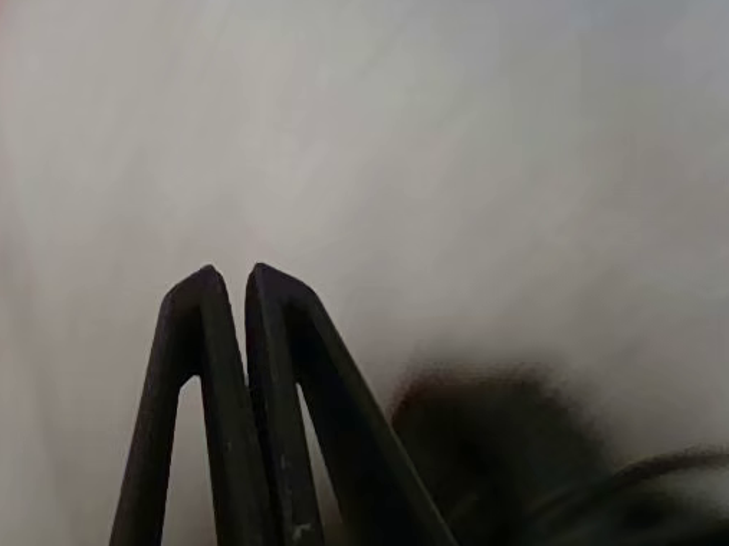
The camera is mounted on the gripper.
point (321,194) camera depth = 44 centimetres
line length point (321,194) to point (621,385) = 22 centimetres
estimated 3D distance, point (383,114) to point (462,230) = 7 centimetres
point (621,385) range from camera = 55 centimetres
